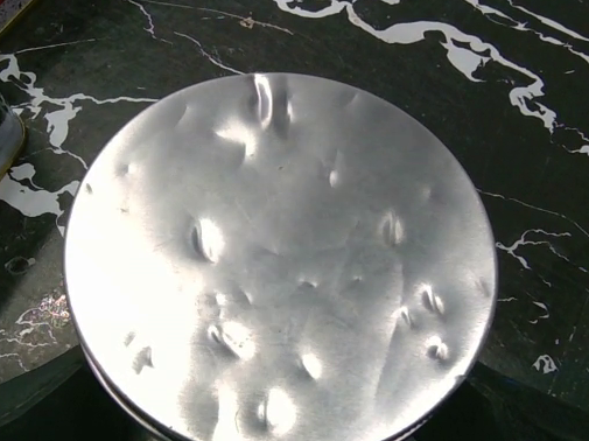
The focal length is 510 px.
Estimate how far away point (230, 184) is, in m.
0.097
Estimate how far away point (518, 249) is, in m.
0.173
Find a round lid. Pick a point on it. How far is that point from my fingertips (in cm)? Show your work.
Where the fingertips would meet: at (271, 341), depth: about 14.9 cm
Round lid: at (282, 273), depth: about 9.1 cm
Ahead = object depth - fingertip depth = 9.1 - 14.9 = -5.8 cm
Right of the fingertips: about 0.3 cm
Down from the fingertips: about -1.9 cm
Distance = sqrt(ahead^2 + right^2 + down^2) = sqrt((-5.8)^2 + 0.3^2 + (-1.9)^2) = 6.1 cm
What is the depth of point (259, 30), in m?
0.207
